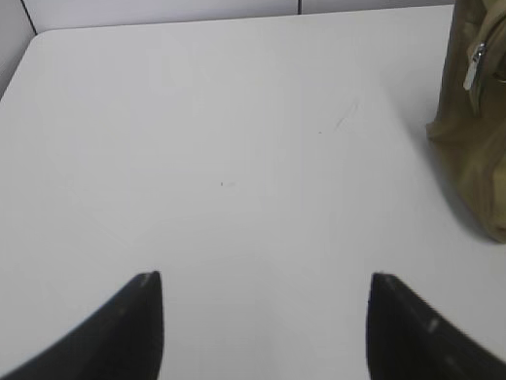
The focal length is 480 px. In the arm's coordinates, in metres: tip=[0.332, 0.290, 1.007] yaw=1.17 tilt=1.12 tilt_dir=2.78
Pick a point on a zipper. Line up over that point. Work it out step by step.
Zipper: pixel (486, 44)
Where the gripper would land: below the picture
Gap right in the picture ≈ 0.163 m
Gap up in the picture ≈ 0.267 m
Picture right, in the arm's axes = (cos(yaw), sin(yaw)) = (cos(1.17), sin(1.17)) = (0.390, 0.921)
Picture up, in the arm's axes = (-sin(yaw), cos(yaw)) = (-0.921, 0.390)
Move = gap right × picture right + gap up × picture up = 0.163 × (0.390, 0.921) + 0.267 × (-0.921, 0.390) = (-0.182, 0.254) m
Target = tip + move = (0.332, 0.290) + (-0.182, 0.254) = (0.150, 0.544) m
Length of the move = √((-0.182)² + 0.254²) = 0.312 m
Lined up before the move (within 0.02 m)? 0.312 ≥ 0.02, so no
